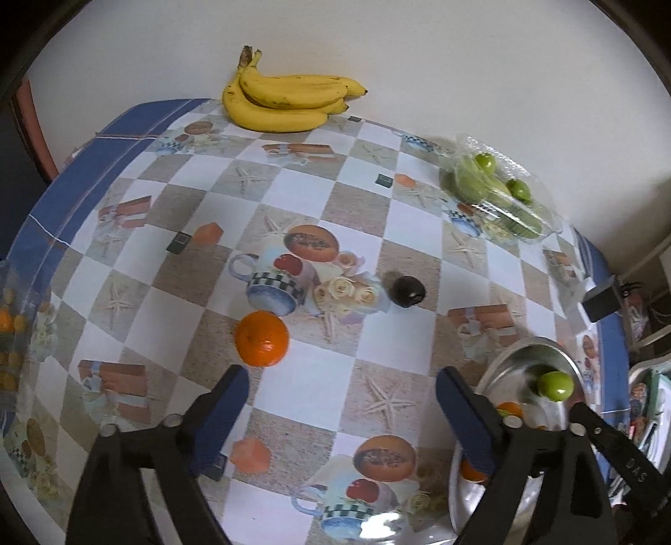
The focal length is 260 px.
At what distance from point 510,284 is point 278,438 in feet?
0.972

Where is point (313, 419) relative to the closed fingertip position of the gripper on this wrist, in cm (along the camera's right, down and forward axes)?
(-1.9, 5.8, 4.7)

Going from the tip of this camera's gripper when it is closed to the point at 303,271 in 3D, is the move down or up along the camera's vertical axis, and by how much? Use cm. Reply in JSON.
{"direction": "up", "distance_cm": 5.6}

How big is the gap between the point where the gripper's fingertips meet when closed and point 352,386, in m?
0.073

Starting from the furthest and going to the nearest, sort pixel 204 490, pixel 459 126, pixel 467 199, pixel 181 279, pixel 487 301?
pixel 459 126, pixel 467 199, pixel 487 301, pixel 181 279, pixel 204 490

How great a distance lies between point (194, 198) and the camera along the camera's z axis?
0.787ft

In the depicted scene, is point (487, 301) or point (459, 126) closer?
point (487, 301)

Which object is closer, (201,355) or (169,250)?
(201,355)

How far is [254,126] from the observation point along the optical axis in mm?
297

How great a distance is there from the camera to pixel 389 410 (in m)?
0.189

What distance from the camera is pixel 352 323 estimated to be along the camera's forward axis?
21.4 cm

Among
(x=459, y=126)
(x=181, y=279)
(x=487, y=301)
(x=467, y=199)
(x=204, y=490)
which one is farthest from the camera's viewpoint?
(x=459, y=126)

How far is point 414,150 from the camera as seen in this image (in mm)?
345

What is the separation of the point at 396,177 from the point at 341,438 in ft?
0.976

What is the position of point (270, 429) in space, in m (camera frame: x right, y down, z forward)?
(-0.051, 0.100, 0.168)

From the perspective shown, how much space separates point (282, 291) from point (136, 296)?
0.145 meters

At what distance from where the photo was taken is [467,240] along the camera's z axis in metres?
0.277

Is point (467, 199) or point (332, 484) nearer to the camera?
point (332, 484)

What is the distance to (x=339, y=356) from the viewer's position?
0.201 meters

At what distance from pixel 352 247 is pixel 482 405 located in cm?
19.2

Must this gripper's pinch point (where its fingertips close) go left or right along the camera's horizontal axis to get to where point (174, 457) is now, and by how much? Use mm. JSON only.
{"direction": "left", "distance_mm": 44}

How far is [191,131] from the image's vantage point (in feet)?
0.959

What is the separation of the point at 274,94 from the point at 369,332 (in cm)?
33.0

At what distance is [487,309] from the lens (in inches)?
9.60

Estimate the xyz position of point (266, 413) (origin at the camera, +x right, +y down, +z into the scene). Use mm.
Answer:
(-55, 88, 173)

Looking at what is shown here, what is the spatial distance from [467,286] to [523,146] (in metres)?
0.318

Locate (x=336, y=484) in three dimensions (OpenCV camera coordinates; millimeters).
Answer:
(-3, 143, 157)
